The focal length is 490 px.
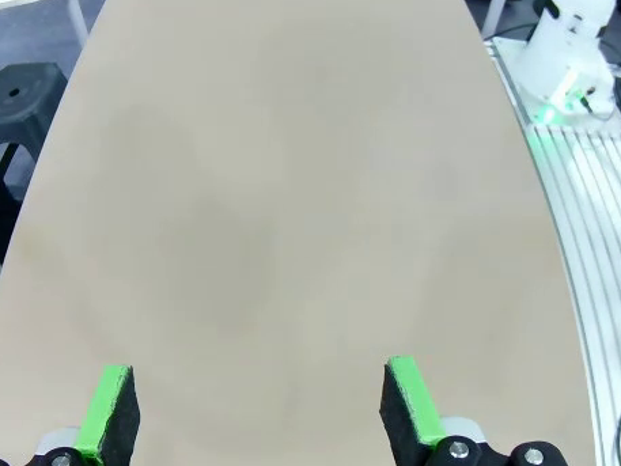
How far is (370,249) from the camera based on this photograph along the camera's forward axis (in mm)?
482

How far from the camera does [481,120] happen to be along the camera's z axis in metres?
0.590

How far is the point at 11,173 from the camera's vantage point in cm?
154.3

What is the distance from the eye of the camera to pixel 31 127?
1.196 m

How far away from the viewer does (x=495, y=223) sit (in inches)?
20.02

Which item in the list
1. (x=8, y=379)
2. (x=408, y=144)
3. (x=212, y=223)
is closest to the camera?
(x=8, y=379)

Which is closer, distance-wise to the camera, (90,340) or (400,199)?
(90,340)

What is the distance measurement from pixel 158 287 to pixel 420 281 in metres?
0.250

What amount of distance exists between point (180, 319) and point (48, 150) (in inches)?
11.25

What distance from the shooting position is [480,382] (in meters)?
0.417

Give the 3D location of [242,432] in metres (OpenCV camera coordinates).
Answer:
(-0.054, 0.165, 0.382)

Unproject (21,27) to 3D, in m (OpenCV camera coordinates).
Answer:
(-1.471, -1.085, 2.092)

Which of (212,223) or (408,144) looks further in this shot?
(408,144)

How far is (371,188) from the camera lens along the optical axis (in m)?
0.523

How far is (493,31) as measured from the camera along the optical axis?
209.1cm

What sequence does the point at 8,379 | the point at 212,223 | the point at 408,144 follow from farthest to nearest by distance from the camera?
1. the point at 408,144
2. the point at 212,223
3. the point at 8,379

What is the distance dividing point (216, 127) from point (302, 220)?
0.531 feet

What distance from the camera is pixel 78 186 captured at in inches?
19.81

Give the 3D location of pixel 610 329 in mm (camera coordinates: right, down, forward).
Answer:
(430, 132, 604)

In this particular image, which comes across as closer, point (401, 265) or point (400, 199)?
point (401, 265)

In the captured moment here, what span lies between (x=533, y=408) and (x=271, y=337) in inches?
9.94

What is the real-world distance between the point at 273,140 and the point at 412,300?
0.236m

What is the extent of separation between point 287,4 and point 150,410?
60.1 cm
